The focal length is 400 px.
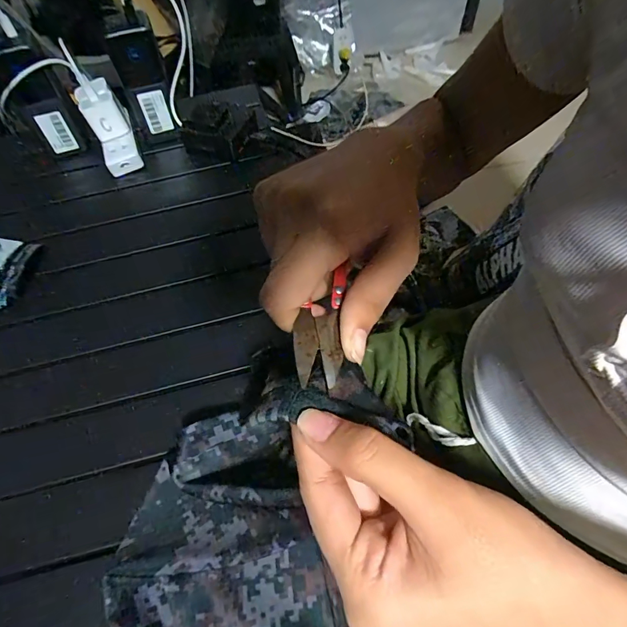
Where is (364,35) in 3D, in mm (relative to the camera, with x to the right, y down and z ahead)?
(164, -909, 1359)

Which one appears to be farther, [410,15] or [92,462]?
[410,15]

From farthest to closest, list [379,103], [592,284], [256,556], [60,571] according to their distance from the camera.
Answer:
[379,103] → [60,571] → [256,556] → [592,284]

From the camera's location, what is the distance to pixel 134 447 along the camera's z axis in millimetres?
322

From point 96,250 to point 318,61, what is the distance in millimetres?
1266

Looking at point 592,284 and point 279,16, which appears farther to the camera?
point 279,16

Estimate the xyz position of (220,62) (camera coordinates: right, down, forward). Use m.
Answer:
(-0.268, -0.710, 1.153)

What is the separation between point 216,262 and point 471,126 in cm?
27.8

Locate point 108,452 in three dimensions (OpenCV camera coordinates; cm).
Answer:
(-17.2, 11.8, 32.0)

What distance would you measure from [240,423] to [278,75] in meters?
1.370

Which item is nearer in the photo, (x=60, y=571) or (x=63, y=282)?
(x=60, y=571)

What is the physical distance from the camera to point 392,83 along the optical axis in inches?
54.85

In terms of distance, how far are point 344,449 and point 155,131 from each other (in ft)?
1.779

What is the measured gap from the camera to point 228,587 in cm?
26.2

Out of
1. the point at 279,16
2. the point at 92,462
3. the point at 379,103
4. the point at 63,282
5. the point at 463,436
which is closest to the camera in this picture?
the point at 92,462

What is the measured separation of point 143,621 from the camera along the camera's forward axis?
251 millimetres

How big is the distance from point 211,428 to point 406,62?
1.567 meters

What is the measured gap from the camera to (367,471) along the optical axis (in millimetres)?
127

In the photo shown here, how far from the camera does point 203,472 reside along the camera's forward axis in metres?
0.284

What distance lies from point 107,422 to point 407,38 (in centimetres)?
161.2

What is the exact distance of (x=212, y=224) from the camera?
1.537ft

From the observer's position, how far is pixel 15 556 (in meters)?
0.279

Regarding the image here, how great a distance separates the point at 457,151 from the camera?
0.355 m
